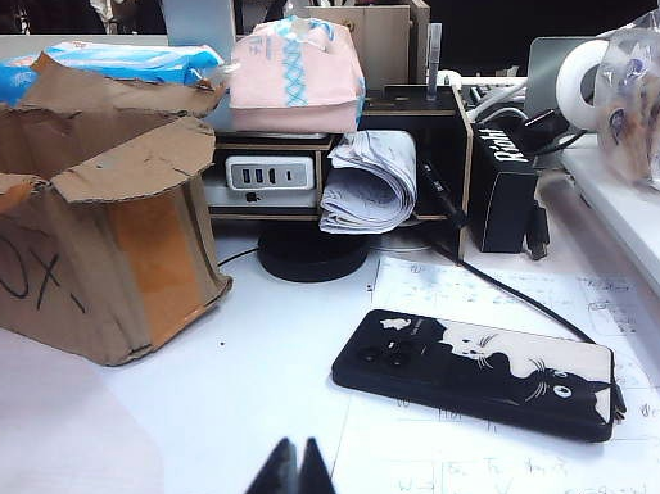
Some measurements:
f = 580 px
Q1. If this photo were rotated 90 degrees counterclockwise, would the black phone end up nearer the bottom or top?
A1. top

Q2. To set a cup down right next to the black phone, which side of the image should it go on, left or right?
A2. right

